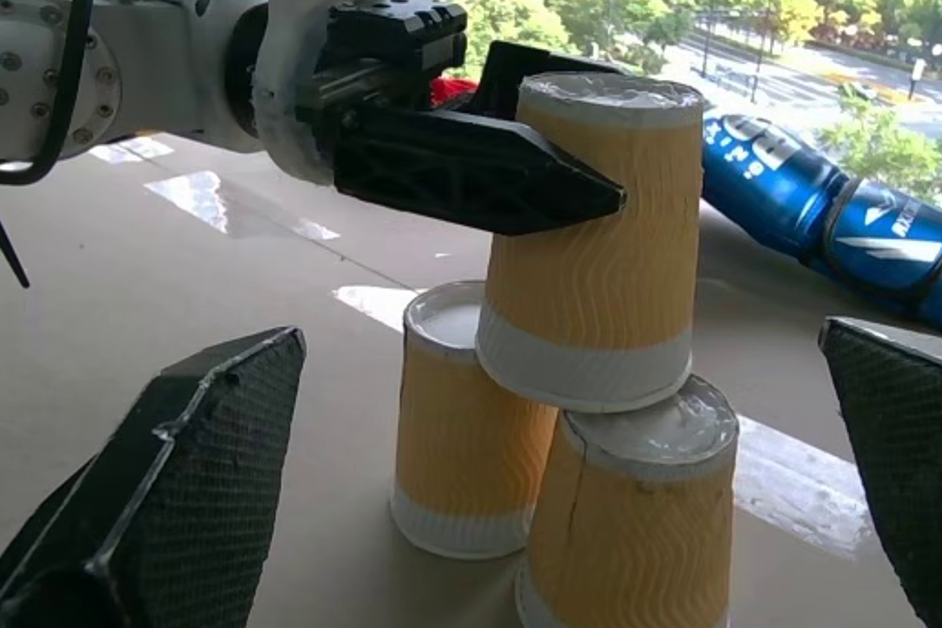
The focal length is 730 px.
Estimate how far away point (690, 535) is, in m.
0.202
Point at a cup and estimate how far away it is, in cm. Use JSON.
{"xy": [621, 592], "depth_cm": 20.8}
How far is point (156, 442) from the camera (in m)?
0.066
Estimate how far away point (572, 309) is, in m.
0.196
